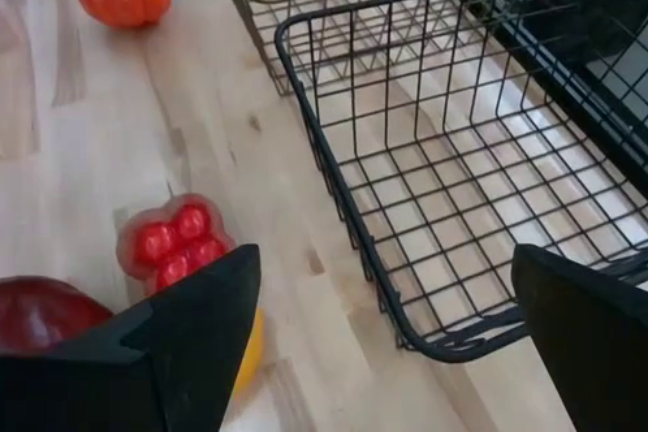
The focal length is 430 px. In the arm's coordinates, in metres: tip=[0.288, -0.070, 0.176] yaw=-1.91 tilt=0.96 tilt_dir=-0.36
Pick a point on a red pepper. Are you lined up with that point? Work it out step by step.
Red pepper: at (175, 238)
Spot straight below the gripper: (366, 393)
Offset right in the image ≈ -0.108 m
Offset up in the image ≈ 0.066 m
Image right, in the arm's axes = (cos(yaw), sin(yaw)) = (cos(-1.91), sin(-1.91)) = (-0.333, -0.943)
Image up, in the arm's axes = (-sin(yaw), cos(yaw)) = (0.943, -0.333)
Move = offset right × image right + offset up × image up = -0.108 × (-0.333, -0.943) + 0.066 × (0.943, -0.333) = (0.098, 0.080) m
Goal = tip + move = (0.288, -0.070) + (0.098, 0.080) = (0.386, 0.010) m
Length of the move = √(0.098² + 0.080²) = 0.127 m
Lined up (within 0.02 m)? 0.127 ≥ 0.02, so no
